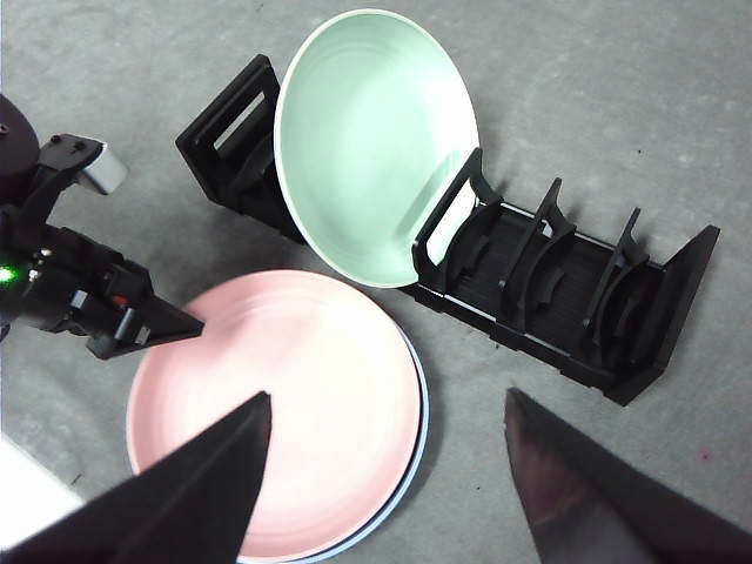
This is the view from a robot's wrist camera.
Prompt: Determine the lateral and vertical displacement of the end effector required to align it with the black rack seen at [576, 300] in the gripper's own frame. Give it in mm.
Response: Right 152 mm, down 96 mm.

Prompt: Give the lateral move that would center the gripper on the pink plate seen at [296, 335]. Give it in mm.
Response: Left 72 mm.

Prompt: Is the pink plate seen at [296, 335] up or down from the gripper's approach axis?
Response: Down.

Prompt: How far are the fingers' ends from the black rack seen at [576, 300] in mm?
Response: Roughly 337 mm.

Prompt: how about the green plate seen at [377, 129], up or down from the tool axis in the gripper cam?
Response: Up.

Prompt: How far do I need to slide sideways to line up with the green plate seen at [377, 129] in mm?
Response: Left 6 mm.

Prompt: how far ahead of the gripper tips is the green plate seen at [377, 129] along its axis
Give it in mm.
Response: Roughly 326 mm.

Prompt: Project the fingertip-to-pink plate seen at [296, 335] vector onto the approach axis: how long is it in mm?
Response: Roughly 277 mm.

